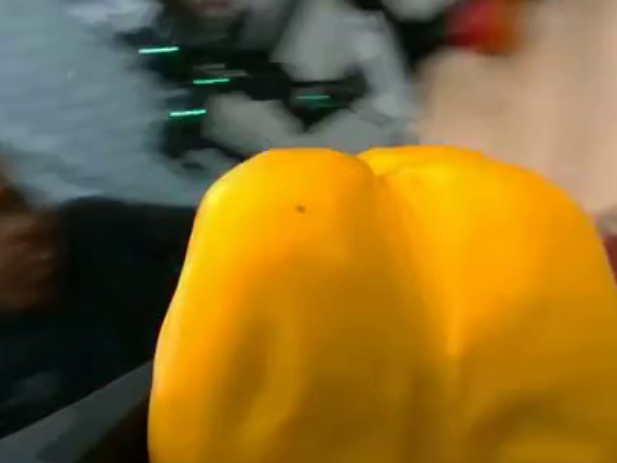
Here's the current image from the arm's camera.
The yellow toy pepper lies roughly 2 in from the fingertips.
